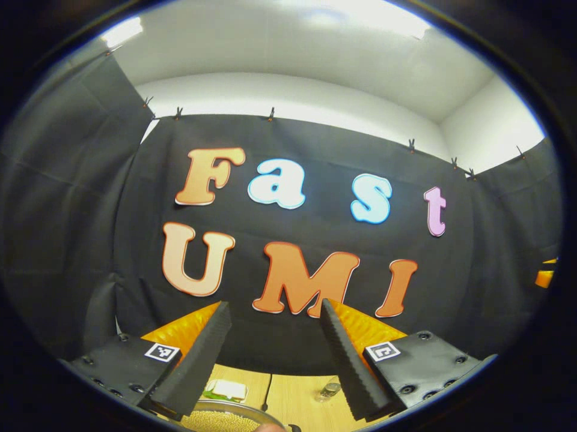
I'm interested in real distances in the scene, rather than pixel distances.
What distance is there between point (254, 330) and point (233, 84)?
1936 millimetres

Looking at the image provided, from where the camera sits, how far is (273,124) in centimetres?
76.0

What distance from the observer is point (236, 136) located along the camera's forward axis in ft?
2.417

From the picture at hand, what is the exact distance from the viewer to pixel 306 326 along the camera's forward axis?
50.8cm

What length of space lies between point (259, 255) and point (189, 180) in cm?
41.6

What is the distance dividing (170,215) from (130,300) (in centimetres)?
48.1

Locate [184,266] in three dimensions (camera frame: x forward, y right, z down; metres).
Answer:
(0.558, -0.348, 0.195)

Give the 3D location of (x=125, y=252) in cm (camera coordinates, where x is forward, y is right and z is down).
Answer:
(54.9, -64.3, 16.6)

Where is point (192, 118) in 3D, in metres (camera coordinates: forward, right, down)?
(0.779, -0.482, -0.578)

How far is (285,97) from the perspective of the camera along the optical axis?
48.90 inches

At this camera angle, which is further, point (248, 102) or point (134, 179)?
point (248, 102)

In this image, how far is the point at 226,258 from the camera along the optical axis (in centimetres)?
57.3

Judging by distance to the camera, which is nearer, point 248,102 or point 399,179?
point 399,179

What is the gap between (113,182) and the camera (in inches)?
22.08

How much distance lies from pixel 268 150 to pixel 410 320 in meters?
0.927

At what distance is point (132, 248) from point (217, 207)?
1.348ft

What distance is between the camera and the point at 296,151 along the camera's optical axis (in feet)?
2.341

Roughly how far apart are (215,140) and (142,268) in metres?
0.675

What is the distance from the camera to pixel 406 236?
0.611 meters

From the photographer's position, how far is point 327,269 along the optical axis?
1.838ft

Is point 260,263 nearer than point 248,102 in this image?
Yes
